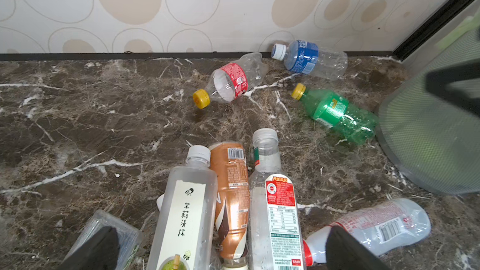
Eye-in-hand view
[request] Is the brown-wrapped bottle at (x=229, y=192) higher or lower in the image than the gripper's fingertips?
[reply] In the image, the brown-wrapped bottle at (x=229, y=192) appears higher than the gripper's fingertips.
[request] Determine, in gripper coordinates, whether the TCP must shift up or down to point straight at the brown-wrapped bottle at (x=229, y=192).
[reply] The gripper should go down.
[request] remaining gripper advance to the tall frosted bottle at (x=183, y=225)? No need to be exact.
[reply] Around 0.08 meters to go.
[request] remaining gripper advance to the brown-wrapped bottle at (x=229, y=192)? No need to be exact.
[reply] Around 0.14 meters to go.
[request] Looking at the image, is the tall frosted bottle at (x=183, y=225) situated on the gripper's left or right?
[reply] Going by the photo, left.
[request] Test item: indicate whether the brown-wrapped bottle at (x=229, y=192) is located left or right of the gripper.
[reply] Right for the brown-wrapped bottle at (x=229, y=192).
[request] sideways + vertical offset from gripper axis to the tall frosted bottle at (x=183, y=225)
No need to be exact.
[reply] Move 0.04 meters left and 0.09 meters down.
